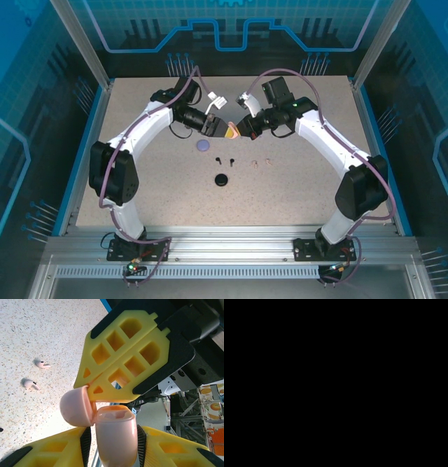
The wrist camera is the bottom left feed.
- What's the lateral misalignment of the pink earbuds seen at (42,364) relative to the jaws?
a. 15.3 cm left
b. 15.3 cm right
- a. 15.3 cm left
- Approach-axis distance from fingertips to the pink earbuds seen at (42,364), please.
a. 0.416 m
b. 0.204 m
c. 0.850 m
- b. 0.204 m
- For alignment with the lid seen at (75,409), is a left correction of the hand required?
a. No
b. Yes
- b. Yes
